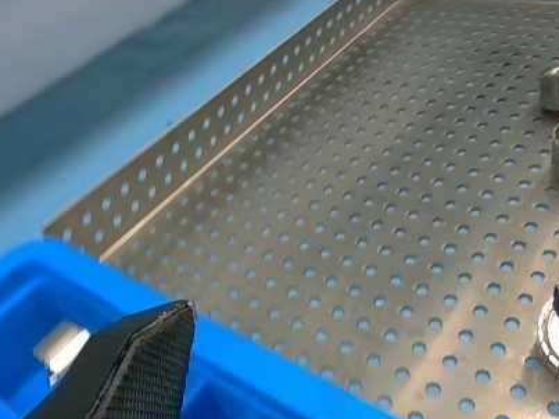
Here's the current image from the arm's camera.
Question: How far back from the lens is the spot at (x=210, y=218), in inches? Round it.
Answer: The depth is 14 inches.

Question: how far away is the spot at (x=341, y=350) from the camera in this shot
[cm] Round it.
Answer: 25 centimeters.

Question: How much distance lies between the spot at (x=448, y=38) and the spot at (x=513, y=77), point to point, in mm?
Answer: 81 millimeters

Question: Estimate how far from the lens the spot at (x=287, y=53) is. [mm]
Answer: It's 428 millimeters away.

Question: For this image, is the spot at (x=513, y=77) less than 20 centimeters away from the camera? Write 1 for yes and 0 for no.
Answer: 0

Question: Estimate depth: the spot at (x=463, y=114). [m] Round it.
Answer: Approximately 0.36 meters.

